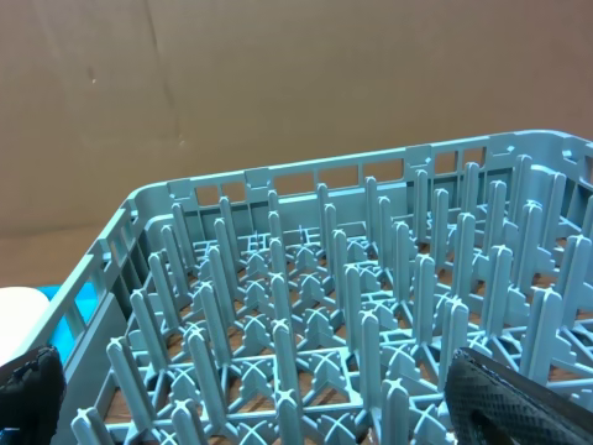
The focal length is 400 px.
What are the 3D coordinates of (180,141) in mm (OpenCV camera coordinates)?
(-172, -120, 578)

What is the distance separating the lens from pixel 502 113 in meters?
0.583

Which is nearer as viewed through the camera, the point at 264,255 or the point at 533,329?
the point at 533,329

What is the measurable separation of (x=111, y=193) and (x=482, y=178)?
524 mm

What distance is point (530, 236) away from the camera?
1.279 feet

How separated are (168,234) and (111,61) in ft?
0.921

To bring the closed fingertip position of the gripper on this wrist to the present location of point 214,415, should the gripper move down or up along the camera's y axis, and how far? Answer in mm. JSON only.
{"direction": "down", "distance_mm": 97}

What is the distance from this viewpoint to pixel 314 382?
308mm

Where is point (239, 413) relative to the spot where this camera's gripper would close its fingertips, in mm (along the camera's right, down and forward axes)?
(-33, 109, 204)

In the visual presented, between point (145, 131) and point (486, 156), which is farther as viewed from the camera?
point (145, 131)

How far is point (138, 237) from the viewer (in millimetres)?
440

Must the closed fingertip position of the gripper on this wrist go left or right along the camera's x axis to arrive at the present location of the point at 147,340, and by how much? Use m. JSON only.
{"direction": "left", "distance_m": 0.111}

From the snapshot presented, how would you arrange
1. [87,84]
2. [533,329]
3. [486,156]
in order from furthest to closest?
[87,84] > [486,156] > [533,329]

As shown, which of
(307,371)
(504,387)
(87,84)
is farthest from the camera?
(87,84)

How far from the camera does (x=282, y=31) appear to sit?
51.8 cm

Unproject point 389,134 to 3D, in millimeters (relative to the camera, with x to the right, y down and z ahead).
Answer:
(131, -126, 589)

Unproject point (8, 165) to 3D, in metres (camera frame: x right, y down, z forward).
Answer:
(-0.454, -0.091, 0.582)

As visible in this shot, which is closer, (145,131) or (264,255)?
(264,255)

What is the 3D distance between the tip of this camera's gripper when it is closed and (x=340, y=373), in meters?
0.235

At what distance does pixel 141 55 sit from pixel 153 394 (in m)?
0.431

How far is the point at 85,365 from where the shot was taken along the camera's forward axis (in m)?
0.285

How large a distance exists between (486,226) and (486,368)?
391 millimetres

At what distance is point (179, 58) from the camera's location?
525 millimetres

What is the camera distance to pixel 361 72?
54.8cm

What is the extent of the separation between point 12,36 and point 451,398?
25.56 inches

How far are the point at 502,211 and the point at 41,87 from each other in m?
0.609

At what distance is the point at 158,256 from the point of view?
36.1 cm
